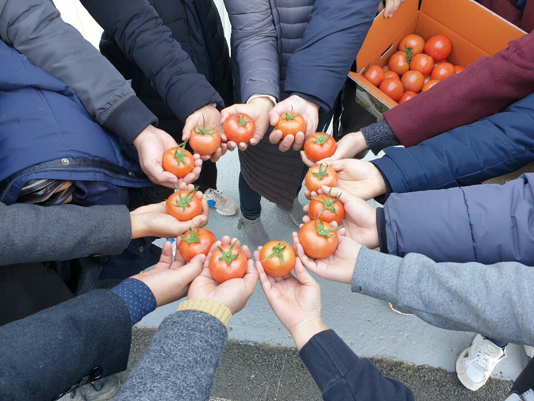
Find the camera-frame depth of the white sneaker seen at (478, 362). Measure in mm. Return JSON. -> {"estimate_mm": 1946}
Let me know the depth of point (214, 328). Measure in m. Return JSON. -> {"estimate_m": 1.283}
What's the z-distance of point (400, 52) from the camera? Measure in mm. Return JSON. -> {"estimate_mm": 2584}
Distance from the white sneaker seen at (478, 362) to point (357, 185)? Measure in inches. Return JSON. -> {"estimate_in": 35.6}
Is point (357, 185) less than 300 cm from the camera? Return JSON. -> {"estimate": true}
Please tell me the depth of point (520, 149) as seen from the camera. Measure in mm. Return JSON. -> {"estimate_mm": 1537}
